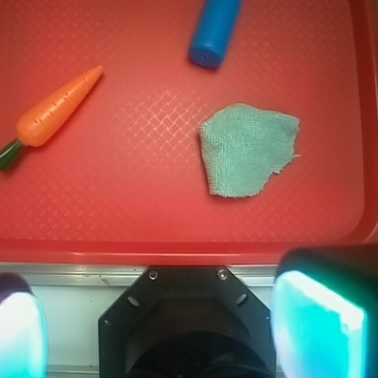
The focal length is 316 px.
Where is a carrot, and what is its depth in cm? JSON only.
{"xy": [58, 108], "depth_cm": 26.7}
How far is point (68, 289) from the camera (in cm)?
27.5
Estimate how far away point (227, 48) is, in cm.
28.3
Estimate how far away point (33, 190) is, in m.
0.278
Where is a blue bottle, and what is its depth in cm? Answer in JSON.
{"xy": [216, 11], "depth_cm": 27.5}
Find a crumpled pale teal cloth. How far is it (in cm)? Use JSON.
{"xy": [245, 149], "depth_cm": 26.1}
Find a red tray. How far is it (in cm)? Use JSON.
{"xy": [158, 227], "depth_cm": 27.9}
